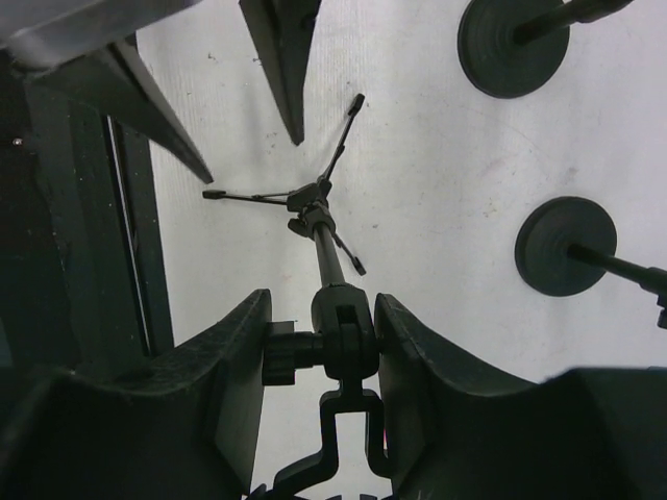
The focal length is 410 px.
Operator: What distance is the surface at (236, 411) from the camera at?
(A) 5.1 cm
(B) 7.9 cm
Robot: B
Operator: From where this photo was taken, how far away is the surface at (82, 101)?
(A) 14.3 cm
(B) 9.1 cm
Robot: A
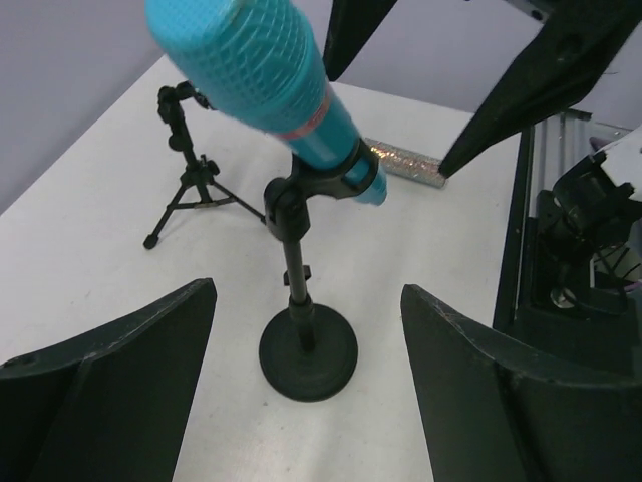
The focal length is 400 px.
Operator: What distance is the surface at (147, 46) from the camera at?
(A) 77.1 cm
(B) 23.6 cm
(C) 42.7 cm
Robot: A
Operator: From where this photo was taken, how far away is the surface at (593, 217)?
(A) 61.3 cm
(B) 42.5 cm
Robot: B
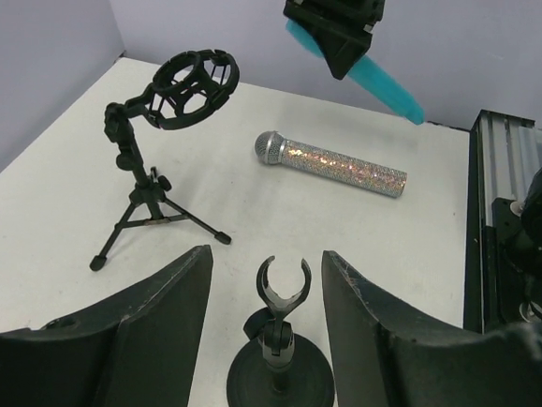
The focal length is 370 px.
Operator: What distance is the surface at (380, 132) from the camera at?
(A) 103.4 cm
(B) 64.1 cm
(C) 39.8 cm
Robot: B
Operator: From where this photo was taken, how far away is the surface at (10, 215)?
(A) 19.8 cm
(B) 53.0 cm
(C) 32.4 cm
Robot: B
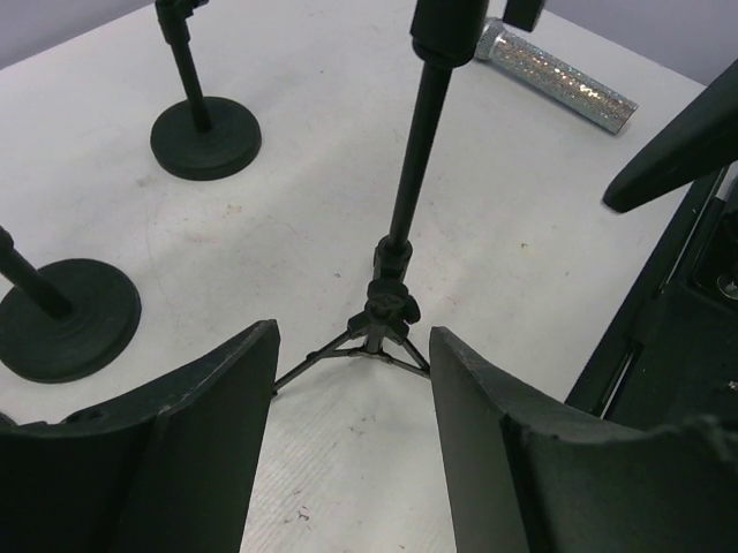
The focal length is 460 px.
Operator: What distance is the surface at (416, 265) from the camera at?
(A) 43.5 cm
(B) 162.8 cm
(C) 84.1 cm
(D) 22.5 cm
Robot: A
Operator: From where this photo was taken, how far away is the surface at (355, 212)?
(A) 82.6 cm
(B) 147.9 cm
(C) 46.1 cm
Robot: C
